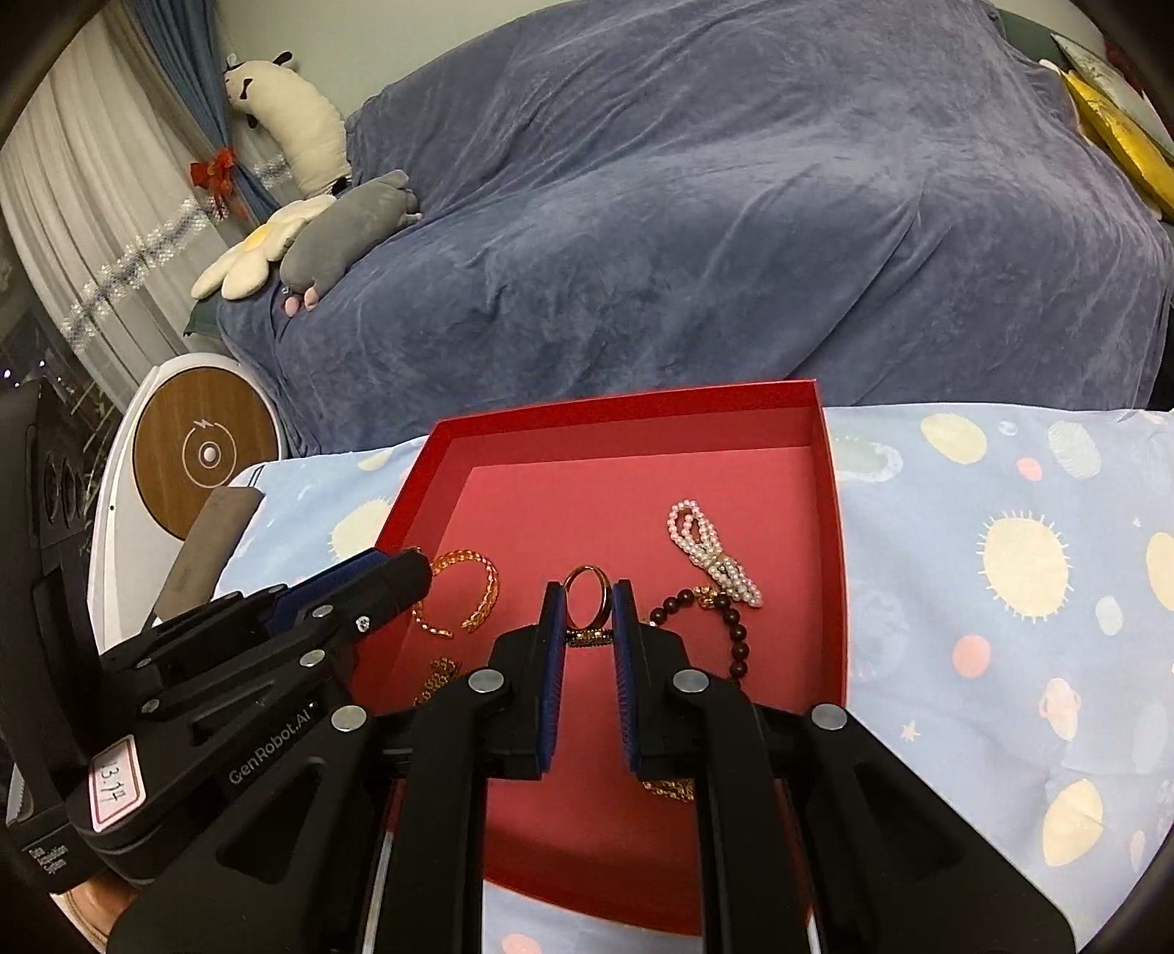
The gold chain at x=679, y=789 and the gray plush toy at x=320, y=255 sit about 1194 mm from each other.
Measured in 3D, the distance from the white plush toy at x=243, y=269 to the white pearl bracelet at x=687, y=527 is 1303 mm.
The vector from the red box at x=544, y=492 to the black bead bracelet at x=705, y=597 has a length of 127 mm.
